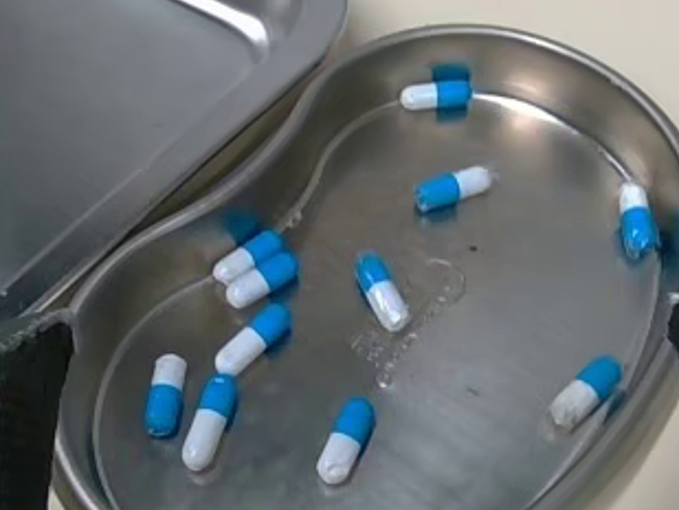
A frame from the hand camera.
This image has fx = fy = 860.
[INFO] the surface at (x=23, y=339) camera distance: 8.4 cm
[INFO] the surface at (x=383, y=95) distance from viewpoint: 25.0 cm
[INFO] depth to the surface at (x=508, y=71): 24.9 cm
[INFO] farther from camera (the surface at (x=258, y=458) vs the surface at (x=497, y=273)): The surface at (x=497, y=273)
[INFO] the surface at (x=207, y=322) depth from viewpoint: 20.9 cm
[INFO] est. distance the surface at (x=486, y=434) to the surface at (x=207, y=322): 7.1 cm
